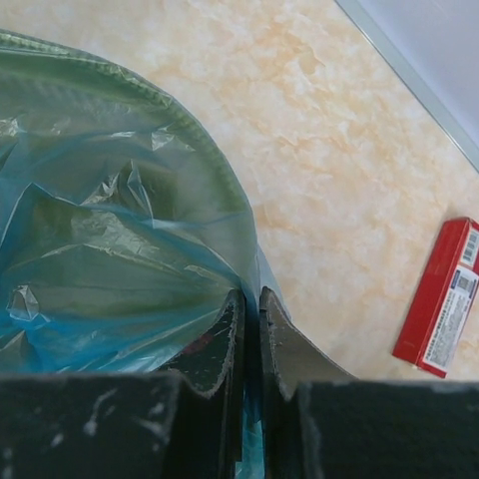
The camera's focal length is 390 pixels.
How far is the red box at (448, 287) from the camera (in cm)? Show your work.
Physical span: about 18.4 cm
Edges: (418, 366), (474, 222)
Span in the image = sqrt((474 - 418)^2 + (366 - 222)^2) = 155 px
Distance = focal length * physical span / span in the image = 390 * 18.4 / 155 = 46.3 cm
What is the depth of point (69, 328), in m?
0.216
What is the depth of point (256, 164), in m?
0.452
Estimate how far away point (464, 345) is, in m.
0.508
